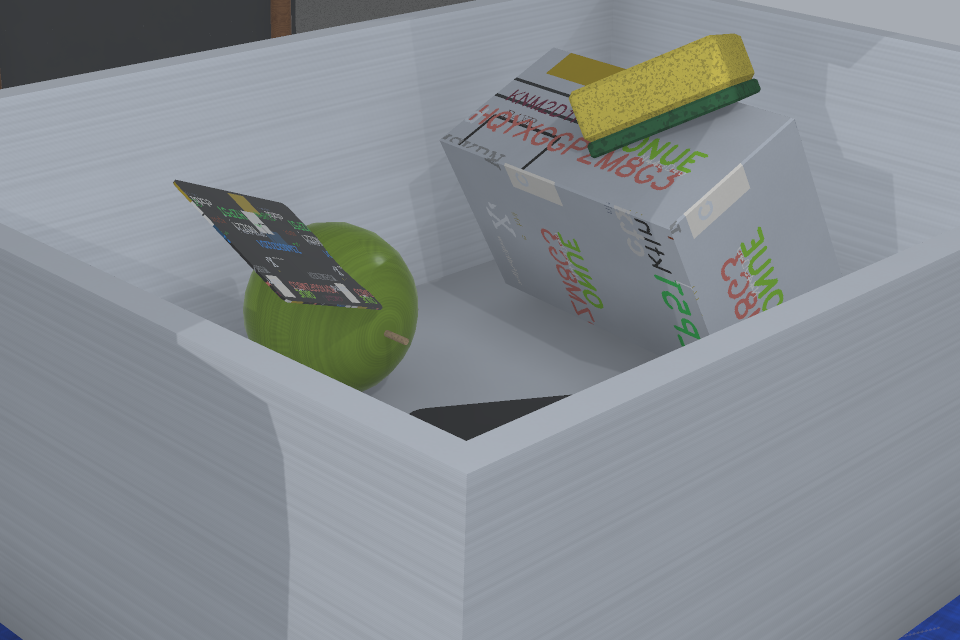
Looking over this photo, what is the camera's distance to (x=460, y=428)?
583 mm

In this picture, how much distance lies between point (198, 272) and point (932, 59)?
29.9cm

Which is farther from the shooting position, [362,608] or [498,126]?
[498,126]

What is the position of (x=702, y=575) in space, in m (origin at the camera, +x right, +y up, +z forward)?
(0.052, -0.060, 0.396)

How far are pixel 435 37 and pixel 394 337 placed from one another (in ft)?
0.520

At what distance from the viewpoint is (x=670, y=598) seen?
1.275 ft

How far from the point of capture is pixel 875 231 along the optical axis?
0.703m

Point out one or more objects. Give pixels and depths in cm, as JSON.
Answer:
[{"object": "sponge", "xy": [663, 92], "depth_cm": 60.6}, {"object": "card", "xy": [278, 248], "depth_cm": 54.7}]

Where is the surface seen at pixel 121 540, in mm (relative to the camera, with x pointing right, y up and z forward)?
(-90, -55, 421)

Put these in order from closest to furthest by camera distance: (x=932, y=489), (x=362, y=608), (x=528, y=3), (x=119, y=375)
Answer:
(x=362, y=608), (x=119, y=375), (x=932, y=489), (x=528, y=3)

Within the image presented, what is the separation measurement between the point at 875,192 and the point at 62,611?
39.2 centimetres

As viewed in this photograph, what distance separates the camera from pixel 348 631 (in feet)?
1.187

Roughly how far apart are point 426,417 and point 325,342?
0.044 m

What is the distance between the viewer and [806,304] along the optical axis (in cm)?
40.6

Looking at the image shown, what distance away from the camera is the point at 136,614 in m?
0.426

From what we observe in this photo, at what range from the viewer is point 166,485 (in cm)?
39.9

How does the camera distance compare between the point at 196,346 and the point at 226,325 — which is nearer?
the point at 196,346

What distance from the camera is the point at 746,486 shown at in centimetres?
39.9
